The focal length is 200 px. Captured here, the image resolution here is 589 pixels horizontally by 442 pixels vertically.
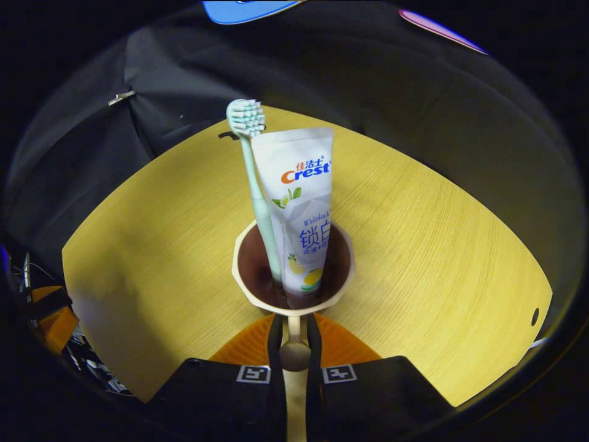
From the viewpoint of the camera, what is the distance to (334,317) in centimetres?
18.5

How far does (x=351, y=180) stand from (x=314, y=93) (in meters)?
0.253

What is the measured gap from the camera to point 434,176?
0.983ft

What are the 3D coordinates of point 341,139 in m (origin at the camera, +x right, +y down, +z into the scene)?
(0.097, -0.191, 0.371)

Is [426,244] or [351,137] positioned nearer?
[426,244]

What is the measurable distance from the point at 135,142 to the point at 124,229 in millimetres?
558

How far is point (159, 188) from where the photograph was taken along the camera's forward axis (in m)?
0.335

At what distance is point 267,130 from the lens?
1.370 feet

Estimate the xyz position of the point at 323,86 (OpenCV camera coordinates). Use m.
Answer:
(0.059, -0.311, 0.314)

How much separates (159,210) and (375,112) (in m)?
0.449

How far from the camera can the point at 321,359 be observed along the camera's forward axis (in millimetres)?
73

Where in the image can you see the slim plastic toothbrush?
(254, 178)

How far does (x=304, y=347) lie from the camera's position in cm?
9.7

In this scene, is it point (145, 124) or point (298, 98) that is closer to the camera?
point (298, 98)

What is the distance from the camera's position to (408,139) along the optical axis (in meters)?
0.304

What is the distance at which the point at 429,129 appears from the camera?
0.245 metres

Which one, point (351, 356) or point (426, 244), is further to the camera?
point (426, 244)

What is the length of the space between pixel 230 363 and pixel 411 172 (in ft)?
1.257

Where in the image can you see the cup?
(257, 274)
